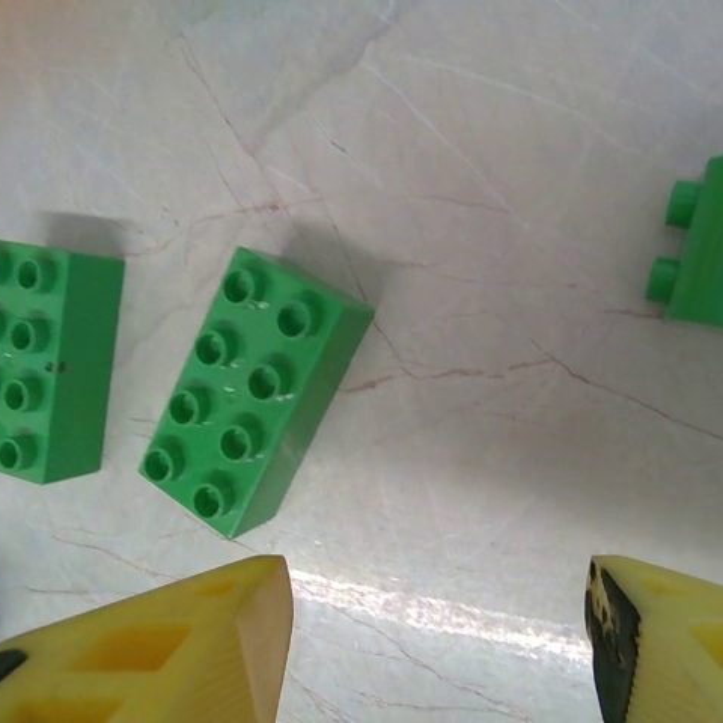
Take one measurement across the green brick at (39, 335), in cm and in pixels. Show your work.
True span ≈ 6.2 cm
Opposite edges: (22, 477), (50, 248)
Span in pixels = √((50 − 22)² + (477 − 248)²) = 231 px
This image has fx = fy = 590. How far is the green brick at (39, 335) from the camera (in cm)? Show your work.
Distance = focal length × true span / span in pixels = 590 × 6.2 / 231 = 15.8 cm
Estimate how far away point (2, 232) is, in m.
0.18
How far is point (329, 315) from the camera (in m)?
0.13
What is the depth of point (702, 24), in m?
0.13
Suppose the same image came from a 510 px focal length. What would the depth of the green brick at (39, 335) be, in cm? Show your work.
Distance = focal length × true span / span in pixels = 510 × 6.2 / 231 = 13.7 cm
